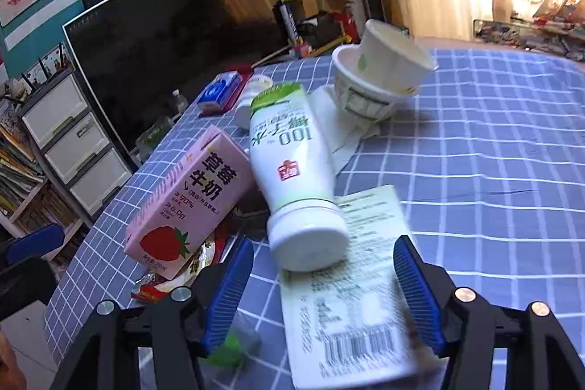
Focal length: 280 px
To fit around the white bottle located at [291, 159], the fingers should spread four centimetres.
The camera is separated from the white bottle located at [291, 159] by fifteen centimetres.
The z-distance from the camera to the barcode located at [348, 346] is eleven centimetres.
